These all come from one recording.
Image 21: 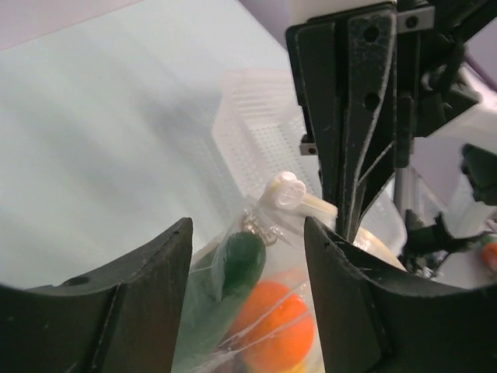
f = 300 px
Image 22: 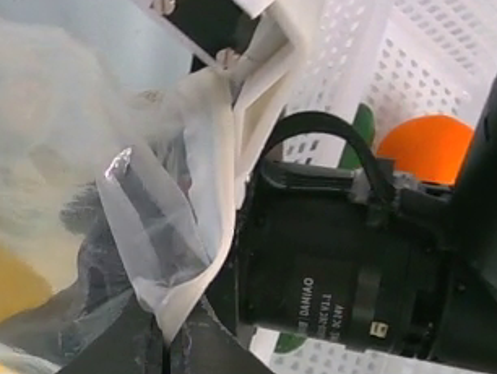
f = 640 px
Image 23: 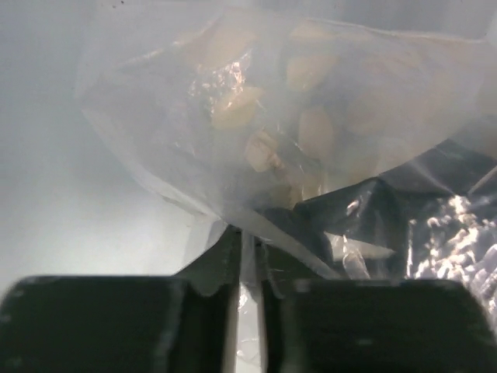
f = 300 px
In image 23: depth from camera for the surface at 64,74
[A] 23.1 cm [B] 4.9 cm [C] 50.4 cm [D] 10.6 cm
D
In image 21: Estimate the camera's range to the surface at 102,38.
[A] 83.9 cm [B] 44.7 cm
B
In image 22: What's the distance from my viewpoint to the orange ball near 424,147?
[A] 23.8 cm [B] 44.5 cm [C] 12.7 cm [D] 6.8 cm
B
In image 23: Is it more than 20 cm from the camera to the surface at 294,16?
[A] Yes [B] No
B
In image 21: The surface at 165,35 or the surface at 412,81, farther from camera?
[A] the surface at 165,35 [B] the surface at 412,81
A
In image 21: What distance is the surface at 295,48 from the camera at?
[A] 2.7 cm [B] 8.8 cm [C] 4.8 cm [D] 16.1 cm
D
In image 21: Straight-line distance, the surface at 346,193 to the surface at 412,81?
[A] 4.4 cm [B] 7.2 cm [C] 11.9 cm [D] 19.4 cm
B
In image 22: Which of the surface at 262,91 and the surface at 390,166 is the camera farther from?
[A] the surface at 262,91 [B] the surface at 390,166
B
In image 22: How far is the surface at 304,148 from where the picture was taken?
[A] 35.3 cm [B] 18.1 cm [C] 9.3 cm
A
